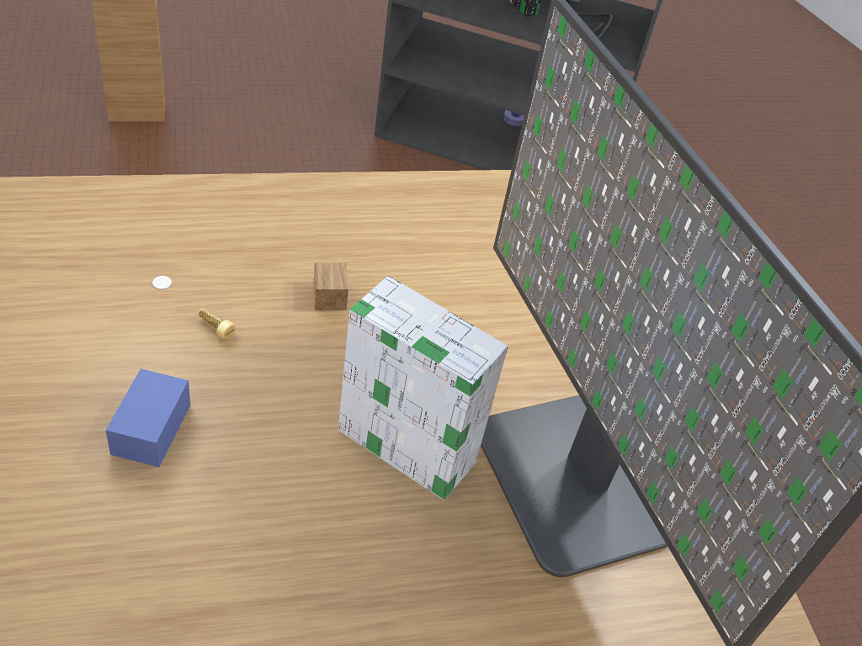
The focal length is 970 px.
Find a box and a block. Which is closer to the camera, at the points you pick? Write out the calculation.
Box: pixel (417, 385), depth: about 99.3 cm
Block: pixel (330, 286), depth: about 124.1 cm
Comparison: 99.3 < 124.1
Closer: box
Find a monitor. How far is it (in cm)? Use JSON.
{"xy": [666, 356], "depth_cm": 88.6}
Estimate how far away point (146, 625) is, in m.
0.947
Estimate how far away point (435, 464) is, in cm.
105.6
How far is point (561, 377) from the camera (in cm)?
123.7
